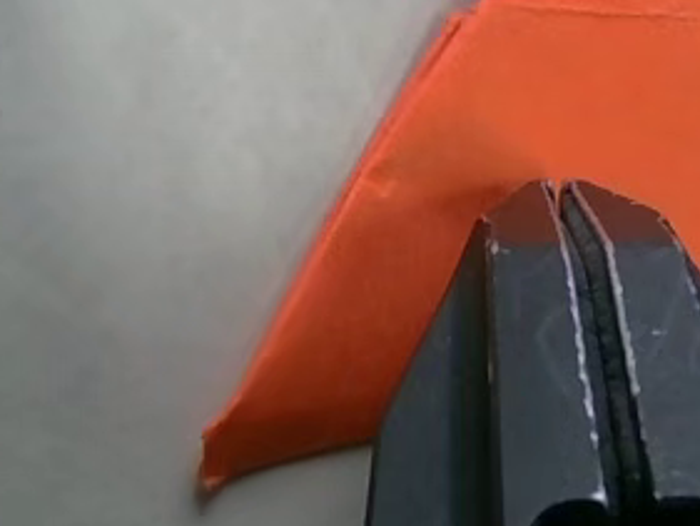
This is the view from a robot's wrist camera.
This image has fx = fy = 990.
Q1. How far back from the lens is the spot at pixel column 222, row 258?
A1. 9.0 cm

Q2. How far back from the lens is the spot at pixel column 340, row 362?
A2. 8.8 cm

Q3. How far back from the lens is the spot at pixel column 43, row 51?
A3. 8.6 cm

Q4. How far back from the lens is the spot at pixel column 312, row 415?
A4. 8.9 cm

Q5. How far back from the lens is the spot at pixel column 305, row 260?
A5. 9.2 cm

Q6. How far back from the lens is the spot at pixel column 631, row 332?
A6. 6.8 cm

